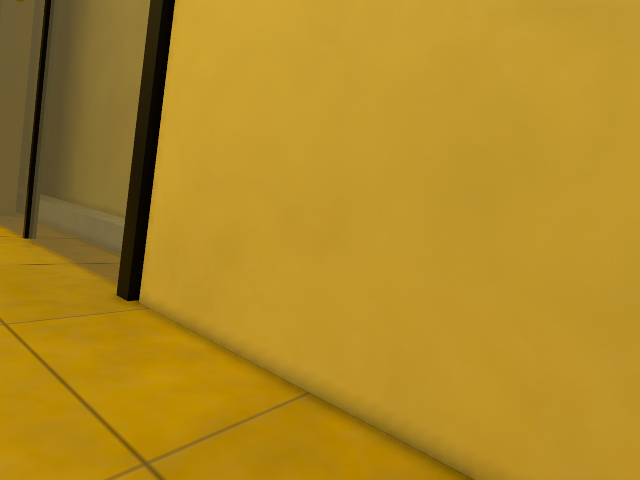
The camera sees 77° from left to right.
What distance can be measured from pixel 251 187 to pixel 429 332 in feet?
1.474

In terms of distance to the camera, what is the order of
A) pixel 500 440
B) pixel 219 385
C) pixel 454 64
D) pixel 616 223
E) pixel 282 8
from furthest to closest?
pixel 282 8 → pixel 219 385 → pixel 454 64 → pixel 500 440 → pixel 616 223

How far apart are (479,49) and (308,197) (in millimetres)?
348

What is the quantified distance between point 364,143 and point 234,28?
1.457 ft

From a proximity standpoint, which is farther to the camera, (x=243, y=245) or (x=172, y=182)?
(x=172, y=182)

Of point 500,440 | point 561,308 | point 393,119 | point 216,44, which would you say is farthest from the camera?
point 216,44

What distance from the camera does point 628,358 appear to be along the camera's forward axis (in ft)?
1.440

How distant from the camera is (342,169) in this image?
679 mm

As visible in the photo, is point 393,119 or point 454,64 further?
point 393,119

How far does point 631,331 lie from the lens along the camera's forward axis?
1.437 feet

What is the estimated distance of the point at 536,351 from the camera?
49.3 centimetres

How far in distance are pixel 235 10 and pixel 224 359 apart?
0.733 meters

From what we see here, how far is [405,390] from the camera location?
59.7 centimetres

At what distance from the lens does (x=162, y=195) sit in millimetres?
1014

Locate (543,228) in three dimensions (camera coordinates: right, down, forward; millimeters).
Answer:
(275, -14, 493)

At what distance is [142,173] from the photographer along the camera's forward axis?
103.9 centimetres

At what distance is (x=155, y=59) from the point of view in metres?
1.016

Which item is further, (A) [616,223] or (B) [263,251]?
(B) [263,251]

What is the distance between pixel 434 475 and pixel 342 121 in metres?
0.547

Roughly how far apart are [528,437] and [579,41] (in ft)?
1.583

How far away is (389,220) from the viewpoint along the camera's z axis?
24.48 inches

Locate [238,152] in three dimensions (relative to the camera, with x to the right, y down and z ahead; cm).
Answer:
(-17.1, -18.4, 84.2)

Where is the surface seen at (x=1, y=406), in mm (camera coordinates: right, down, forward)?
(-424, 222, 534)
